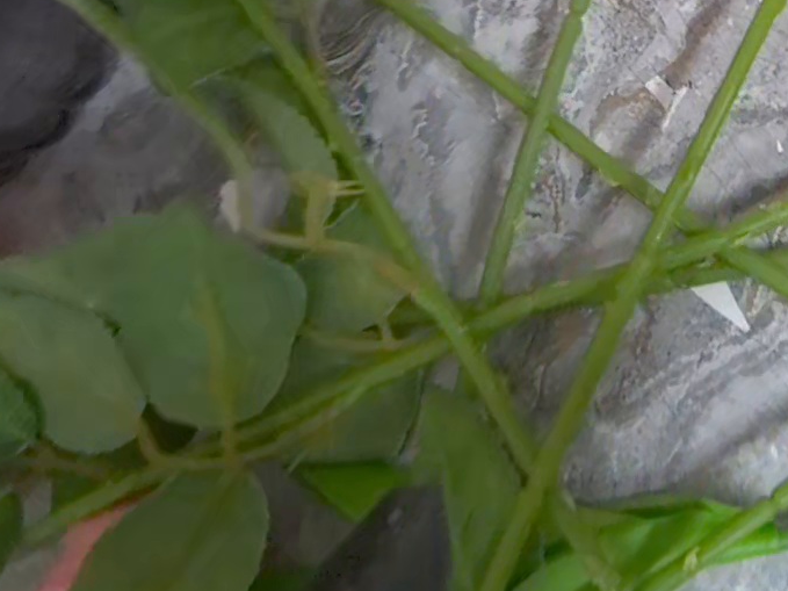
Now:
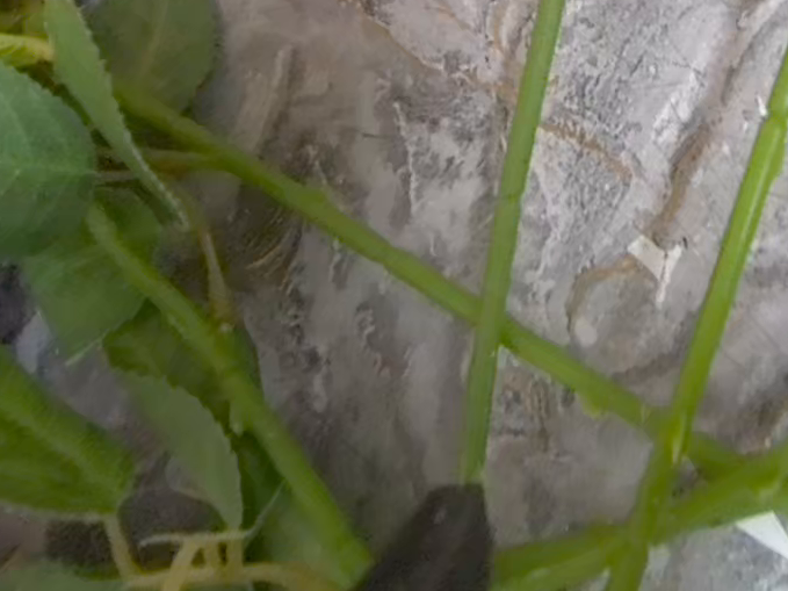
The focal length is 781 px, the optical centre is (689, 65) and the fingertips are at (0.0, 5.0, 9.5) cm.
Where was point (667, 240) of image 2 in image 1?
[677, 82]
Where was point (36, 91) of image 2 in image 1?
out of view
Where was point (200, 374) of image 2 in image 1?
[304, 107]
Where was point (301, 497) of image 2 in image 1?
[376, 209]
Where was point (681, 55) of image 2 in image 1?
out of view
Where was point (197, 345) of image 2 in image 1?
[304, 87]
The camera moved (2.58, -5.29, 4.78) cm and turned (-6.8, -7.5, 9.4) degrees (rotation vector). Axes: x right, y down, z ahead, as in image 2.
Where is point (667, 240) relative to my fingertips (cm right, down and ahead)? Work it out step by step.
Same point in image 1: (677, 82)
Lens distortion: small
Corrected for the turn = (677, 82) rotated by (6.8, 7.5, -9.4) degrees = (775, -18)
Shift in y = -18 − 240 = -258 px
Pixels from centre = -18 − 65 = -83 px
Depth = (focal length × move down − pixels from centre × move ahead) / shift = (781 × (-5.29) − (-83) × 4.78) / (-258) = (-4131.49 − (-396.74)) / (-258) = -3734.75 / (-258) = 14.5 cm
Right of the camera ≈ -0.4 cm
Down from the camera ≈ 3.0 cm
Offset = (right, down, depth) − fingertips = (-0.4, 3.0, 14.5) − (0.0, 5.0, 9.5) = (-0.4, -2.0, 5.0) cm
Between the fingers? no
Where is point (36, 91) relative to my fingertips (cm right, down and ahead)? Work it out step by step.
Same point in image 1: out of view, so can't triangulate
Depth ≈ 14.4 cm
Right of the camera = (x − centre x) × depth / focal length = (36 − 689) × 14.4 / 781 = -12.0 cm
Down from the camera = (y − centre y) × depth / focal length = (91 − 65) × 14.4 / 781 = 0.5 cm
Offset = (right, down, depth) − fingertips = (-12.0, 0.5, 14.4) − (0.0, 5.0, 9.5) = (-12.0, -4.5, 4.9) cm
Between the fingers? no
